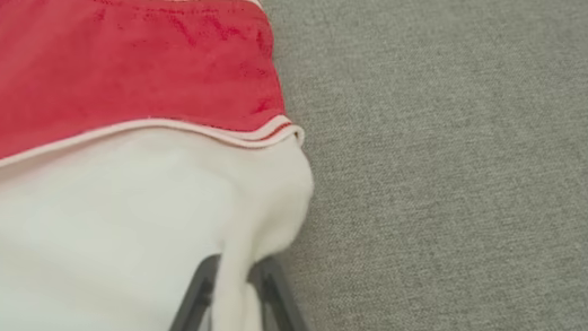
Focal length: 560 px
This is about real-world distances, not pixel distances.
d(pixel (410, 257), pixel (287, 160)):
49 millimeters
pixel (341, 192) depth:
187 millimeters
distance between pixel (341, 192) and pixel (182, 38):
83 millimeters
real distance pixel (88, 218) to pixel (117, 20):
90 millimeters
